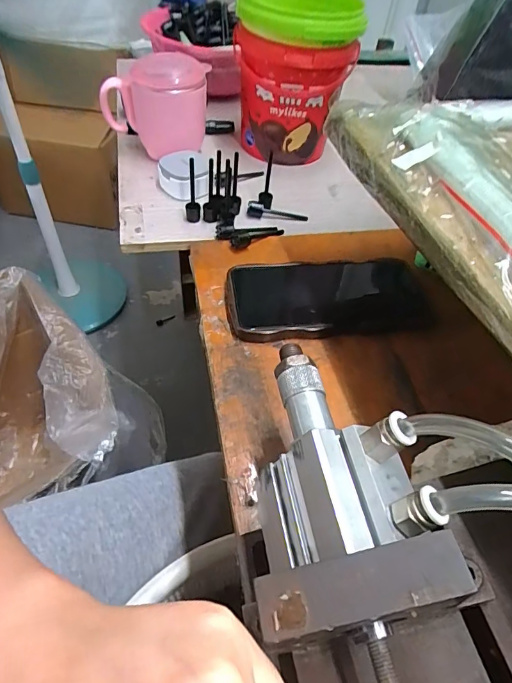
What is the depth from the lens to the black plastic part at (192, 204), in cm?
42.0
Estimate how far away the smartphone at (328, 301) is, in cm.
37.0
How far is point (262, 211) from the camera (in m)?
0.45
